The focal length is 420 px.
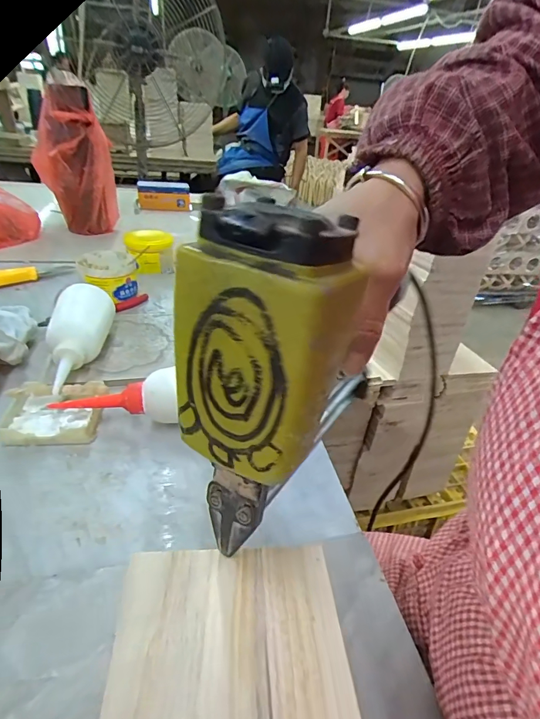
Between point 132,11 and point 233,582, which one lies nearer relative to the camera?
point 233,582

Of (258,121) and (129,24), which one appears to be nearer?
(129,24)

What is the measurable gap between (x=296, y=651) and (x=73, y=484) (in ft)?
0.76

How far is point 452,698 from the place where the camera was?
0.20 metres

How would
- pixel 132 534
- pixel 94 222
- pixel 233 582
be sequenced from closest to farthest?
pixel 233 582
pixel 132 534
pixel 94 222

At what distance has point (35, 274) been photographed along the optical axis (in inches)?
25.62

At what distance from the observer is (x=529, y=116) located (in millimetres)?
255

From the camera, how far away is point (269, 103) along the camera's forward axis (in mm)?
2406

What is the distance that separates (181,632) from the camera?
18.7 cm

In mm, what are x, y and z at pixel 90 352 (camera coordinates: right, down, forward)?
(-191, -7, 447)

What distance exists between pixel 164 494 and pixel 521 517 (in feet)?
0.90

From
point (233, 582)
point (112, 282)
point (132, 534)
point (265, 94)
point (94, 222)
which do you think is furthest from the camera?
point (265, 94)

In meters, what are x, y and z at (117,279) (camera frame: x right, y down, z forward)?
(-0.203, -0.107, 0.560)

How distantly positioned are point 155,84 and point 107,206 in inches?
36.22

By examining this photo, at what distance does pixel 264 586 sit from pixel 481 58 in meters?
0.32

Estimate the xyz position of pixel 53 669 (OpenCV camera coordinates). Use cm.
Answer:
(-11.5, 16.5, 22.4)

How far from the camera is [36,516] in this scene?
0.31 metres

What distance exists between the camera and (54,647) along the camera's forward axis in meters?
0.23

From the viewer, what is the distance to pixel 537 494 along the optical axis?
0.12 meters

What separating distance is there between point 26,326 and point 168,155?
59.37 inches

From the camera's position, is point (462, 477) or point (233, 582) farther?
point (462, 477)

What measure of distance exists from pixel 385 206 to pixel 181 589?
217 mm

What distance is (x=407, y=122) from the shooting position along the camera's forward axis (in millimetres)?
231
